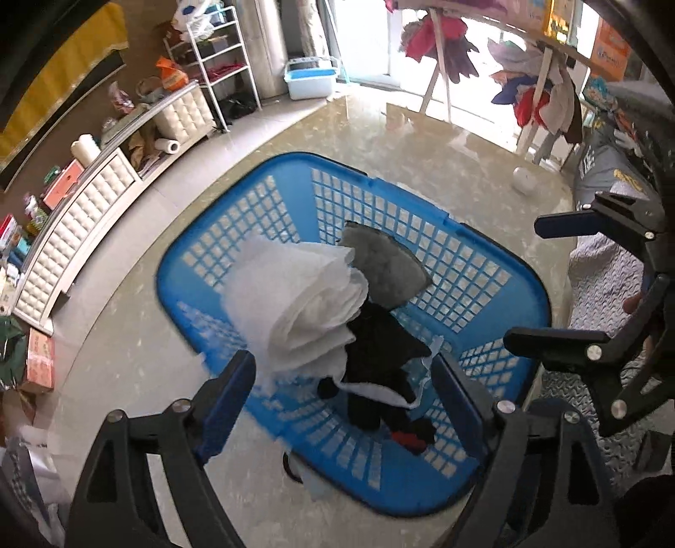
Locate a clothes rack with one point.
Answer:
(543, 76)

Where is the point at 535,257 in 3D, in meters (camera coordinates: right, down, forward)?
(0.267, -0.034, 0.280)

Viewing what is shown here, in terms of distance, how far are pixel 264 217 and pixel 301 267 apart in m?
0.09

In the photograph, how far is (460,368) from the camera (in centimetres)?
9.1

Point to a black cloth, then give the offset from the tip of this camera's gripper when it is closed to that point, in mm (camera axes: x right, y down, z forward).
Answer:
(380, 358), offset (30, 23, 57)

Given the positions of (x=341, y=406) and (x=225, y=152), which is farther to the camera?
(x=225, y=152)

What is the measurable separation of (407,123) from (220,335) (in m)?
0.50

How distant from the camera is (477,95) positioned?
1.11 metres

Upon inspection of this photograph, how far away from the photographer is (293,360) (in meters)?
0.15

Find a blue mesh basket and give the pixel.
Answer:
(485, 249)

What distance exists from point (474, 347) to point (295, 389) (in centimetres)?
15.9

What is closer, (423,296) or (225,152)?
(423,296)

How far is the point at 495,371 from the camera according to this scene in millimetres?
144

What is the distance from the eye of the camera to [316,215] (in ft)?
0.84

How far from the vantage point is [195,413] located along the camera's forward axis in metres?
0.07

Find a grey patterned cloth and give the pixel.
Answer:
(603, 287)

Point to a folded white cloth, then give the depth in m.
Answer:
(295, 304), 0.149 m

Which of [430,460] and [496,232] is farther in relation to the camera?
[496,232]

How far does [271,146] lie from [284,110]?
1213 mm

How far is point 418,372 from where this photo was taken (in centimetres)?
22.9

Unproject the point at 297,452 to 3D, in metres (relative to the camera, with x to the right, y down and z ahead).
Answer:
(-0.022, 0.084, 0.107)

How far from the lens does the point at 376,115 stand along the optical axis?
45.6cm
